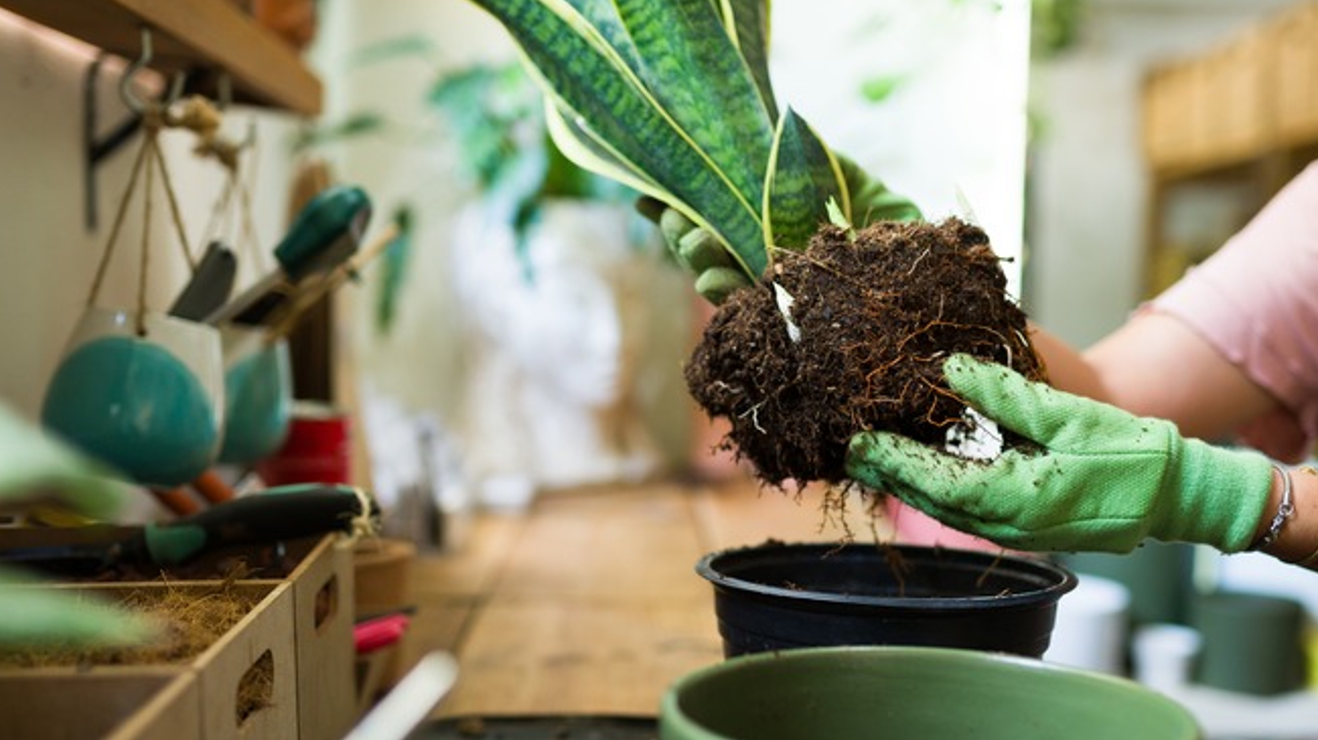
How long is the black plastic pot at (883, 597) from one end to the other?
16 cm
If I drew a straight line from the clump of soil at (856, 343) to the black plastic pot at (883, 597), how long would it be?
12 cm
